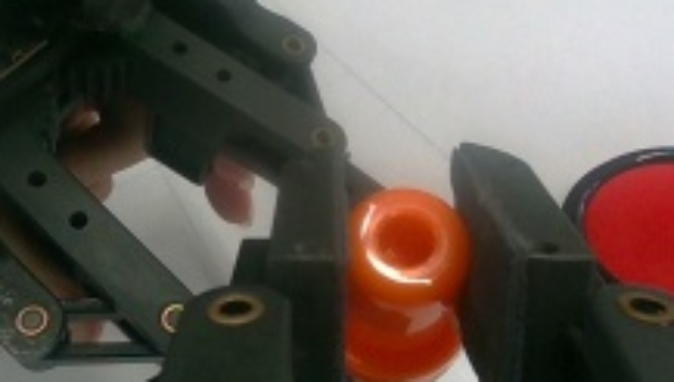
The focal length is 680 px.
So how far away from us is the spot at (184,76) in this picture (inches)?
5.2 inches
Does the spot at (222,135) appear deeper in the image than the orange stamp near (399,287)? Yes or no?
yes
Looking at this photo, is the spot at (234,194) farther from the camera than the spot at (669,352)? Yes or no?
yes
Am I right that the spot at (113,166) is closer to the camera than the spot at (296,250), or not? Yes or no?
no
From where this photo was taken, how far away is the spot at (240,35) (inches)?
5.5 inches
